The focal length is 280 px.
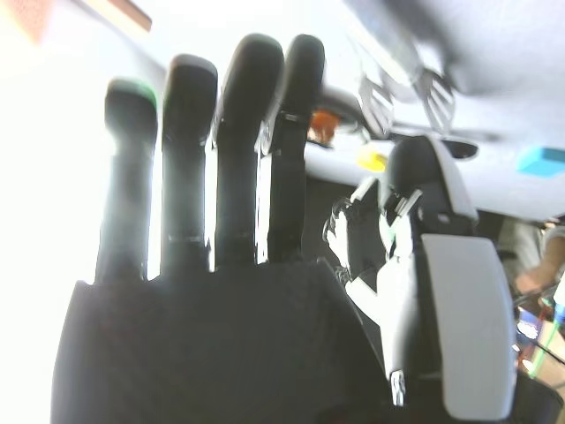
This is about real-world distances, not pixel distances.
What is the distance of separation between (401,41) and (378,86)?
7.2 cm

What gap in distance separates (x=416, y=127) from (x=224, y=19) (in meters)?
0.25

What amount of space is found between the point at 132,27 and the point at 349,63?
22.3 centimetres

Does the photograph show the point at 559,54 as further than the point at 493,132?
No

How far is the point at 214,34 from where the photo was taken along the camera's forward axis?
0.29 metres

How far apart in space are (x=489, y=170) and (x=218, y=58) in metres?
0.41

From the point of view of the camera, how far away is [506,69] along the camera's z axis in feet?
0.70

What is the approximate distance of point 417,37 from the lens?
21.1cm

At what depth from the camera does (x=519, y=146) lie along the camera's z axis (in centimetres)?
31.7

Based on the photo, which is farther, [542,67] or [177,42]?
[177,42]

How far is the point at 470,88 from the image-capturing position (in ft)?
0.82

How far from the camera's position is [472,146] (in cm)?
31.9

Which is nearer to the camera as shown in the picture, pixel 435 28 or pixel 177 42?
pixel 435 28

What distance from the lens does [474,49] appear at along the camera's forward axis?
203mm

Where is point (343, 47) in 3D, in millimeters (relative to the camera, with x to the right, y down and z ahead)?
(54, -163, 249)

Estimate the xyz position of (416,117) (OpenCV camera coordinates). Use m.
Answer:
(0.154, -0.129, 0.323)

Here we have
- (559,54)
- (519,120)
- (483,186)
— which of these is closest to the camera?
(559,54)

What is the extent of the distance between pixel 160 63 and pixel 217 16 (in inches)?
6.53

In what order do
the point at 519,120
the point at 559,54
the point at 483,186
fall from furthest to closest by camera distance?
1. the point at 483,186
2. the point at 519,120
3. the point at 559,54

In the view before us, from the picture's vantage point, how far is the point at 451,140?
329 mm

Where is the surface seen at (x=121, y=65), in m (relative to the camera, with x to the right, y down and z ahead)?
(-0.218, -0.218, 0.365)

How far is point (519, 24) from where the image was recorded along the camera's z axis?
170 mm

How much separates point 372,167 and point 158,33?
0.39 metres
